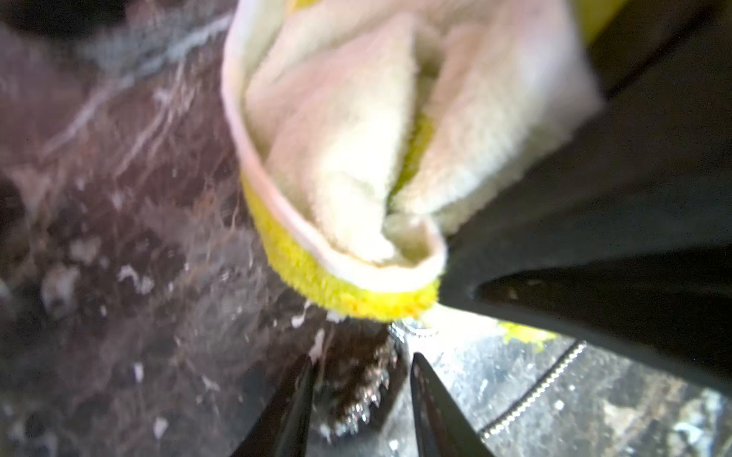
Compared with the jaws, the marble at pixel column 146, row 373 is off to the left.
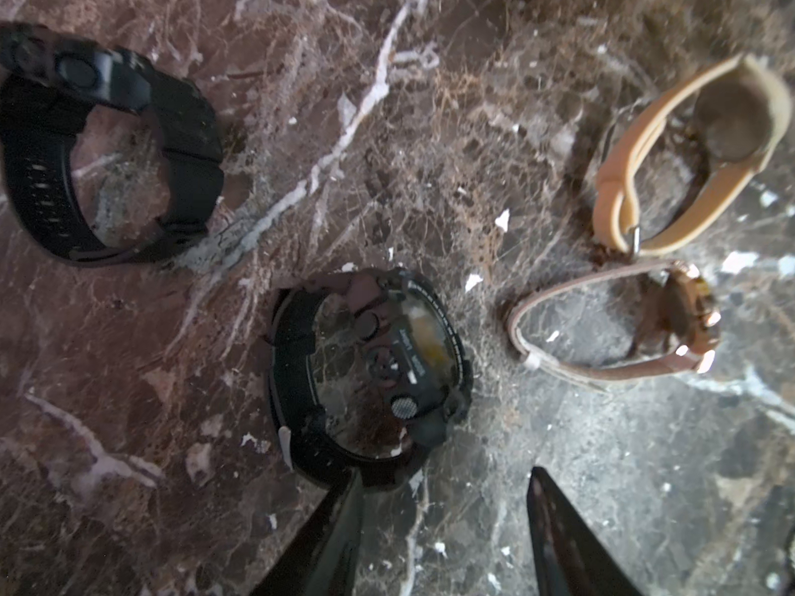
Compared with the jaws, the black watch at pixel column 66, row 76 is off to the left.
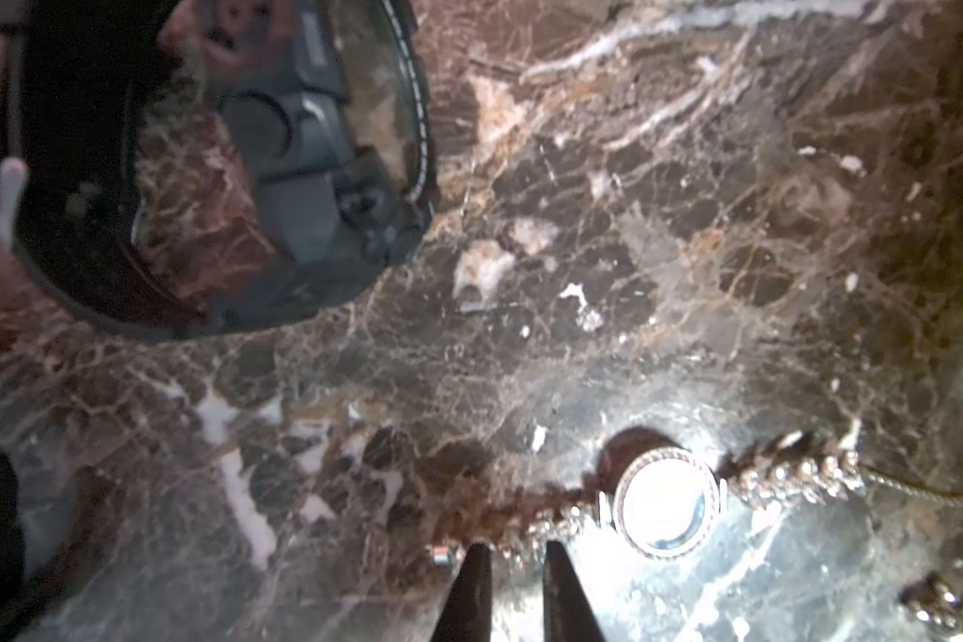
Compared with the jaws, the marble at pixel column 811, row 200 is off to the right.
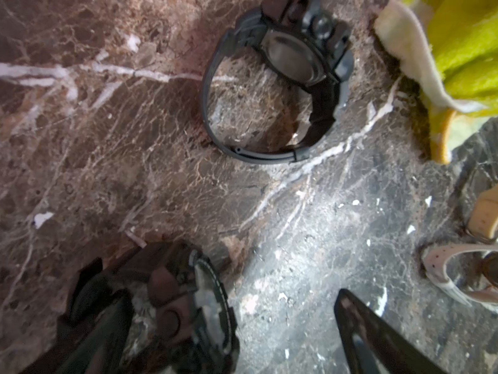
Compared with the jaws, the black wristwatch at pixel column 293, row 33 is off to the right.
